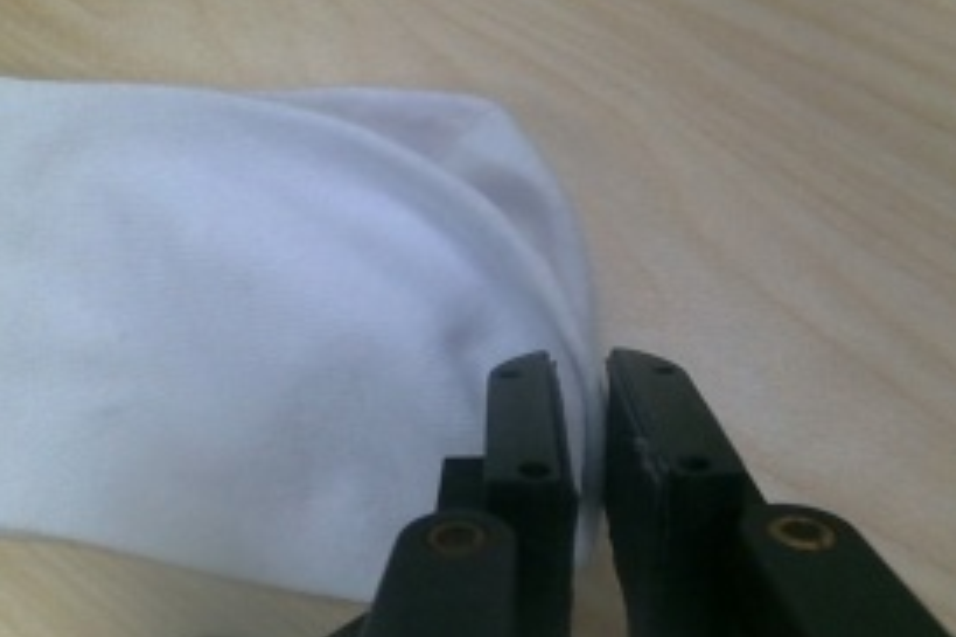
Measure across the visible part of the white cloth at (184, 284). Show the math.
True span ≈ 8.2 cm
Endpoints: (166, 556), (197, 92)
Apparent span = √((197 - 166)² + (556 - 92)²) = 465 px
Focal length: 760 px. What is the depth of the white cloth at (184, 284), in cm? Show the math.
Distance = focal length × true span / apparent span = 760 × 8.2 / 465 = 13.4 cm
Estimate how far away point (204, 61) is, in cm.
15.0
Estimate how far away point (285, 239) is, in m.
0.126
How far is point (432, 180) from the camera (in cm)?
12.1
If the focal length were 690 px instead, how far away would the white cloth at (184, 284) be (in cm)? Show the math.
Distance = focal length × true span / apparent span = 690 × 8.2 / 465 = 12.2 cm
